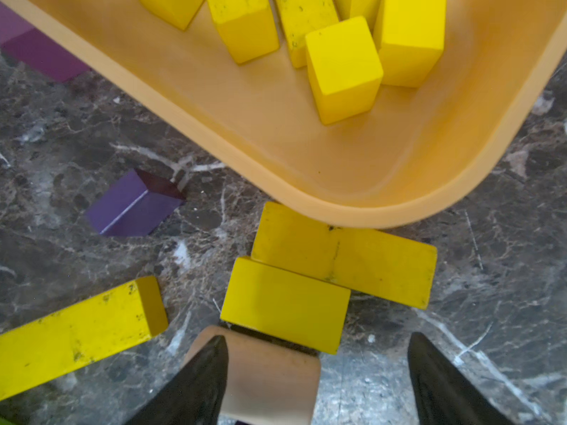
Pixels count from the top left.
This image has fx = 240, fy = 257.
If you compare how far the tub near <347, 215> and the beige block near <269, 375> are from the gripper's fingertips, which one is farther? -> the tub
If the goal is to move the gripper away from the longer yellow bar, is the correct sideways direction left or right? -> left
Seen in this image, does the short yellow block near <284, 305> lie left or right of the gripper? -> left
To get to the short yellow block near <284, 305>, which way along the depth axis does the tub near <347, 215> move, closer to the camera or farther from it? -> farther
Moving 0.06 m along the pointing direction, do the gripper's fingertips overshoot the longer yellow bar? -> yes
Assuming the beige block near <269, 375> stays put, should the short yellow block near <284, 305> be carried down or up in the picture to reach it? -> down
